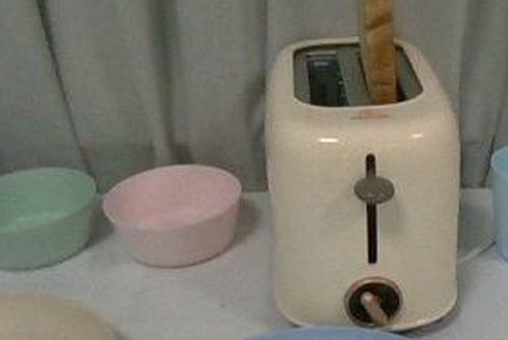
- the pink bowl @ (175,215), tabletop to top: 45 mm
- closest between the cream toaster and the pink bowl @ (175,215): the cream toaster
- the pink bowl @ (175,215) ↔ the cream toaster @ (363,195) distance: 295 mm
